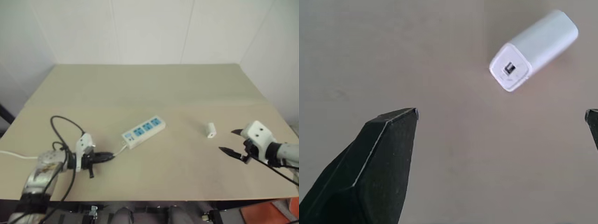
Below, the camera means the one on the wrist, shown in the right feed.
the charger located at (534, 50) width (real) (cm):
2.3
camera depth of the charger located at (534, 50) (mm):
153
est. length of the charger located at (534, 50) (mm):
58
